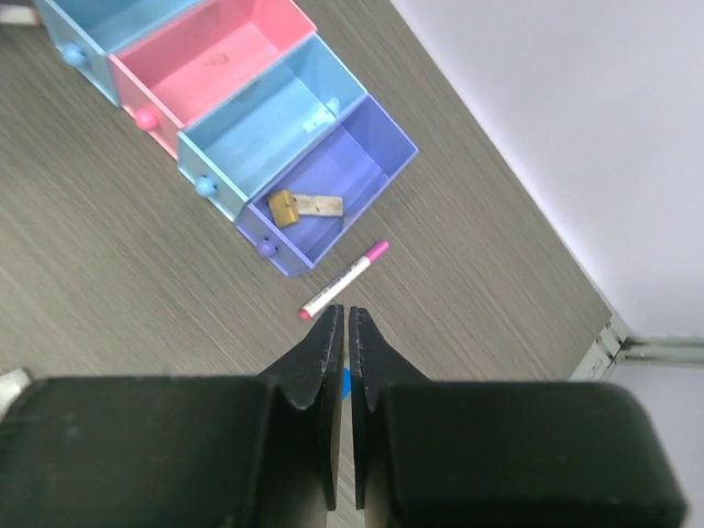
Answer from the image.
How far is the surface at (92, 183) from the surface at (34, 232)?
That's roughly 61 millimeters.
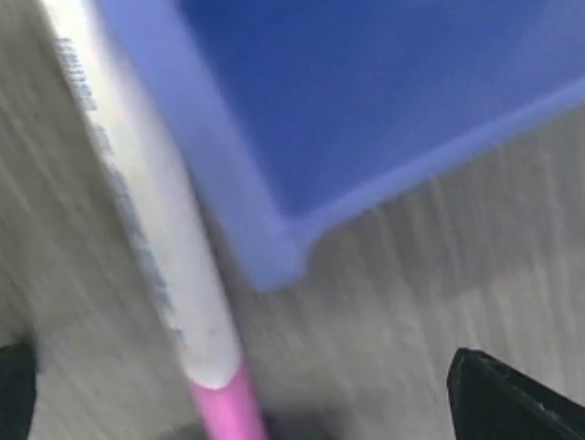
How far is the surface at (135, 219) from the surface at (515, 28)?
That's roughly 77 millimeters.
